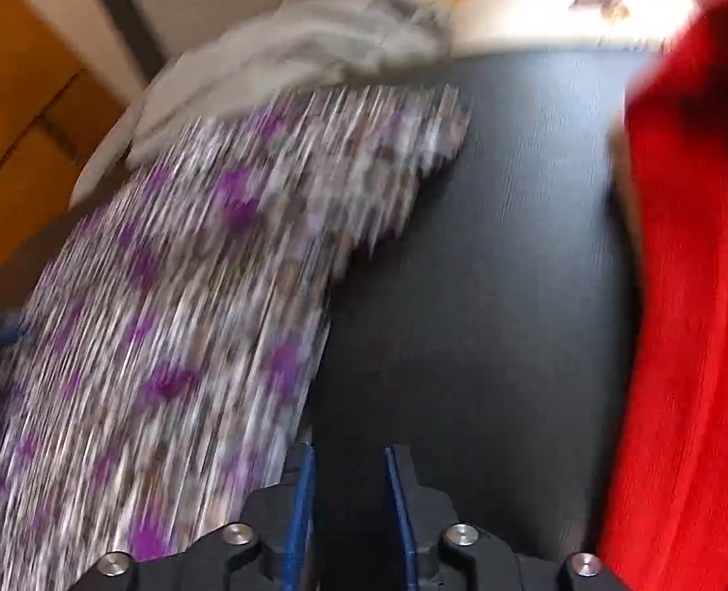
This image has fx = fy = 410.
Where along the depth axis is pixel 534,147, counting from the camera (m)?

0.218m

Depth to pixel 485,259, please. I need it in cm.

18.5cm

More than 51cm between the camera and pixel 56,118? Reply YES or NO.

YES

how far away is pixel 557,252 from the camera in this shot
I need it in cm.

17.4cm

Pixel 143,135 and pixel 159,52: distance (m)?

0.409m

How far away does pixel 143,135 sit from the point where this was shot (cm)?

67.2cm

